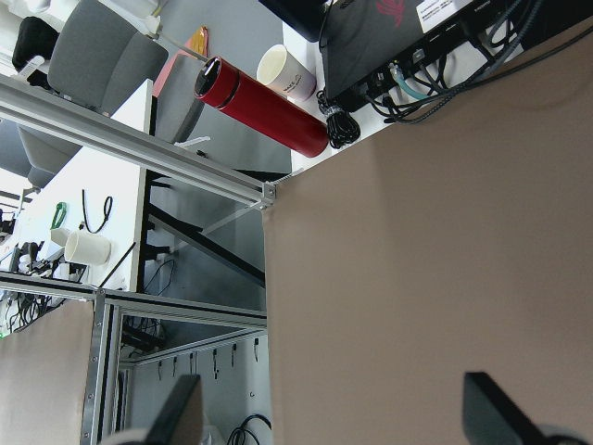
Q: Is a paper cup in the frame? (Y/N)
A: Y.
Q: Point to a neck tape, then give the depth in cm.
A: I don't see a neck tape.
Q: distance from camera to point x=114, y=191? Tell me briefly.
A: Roughly 136.2 cm.
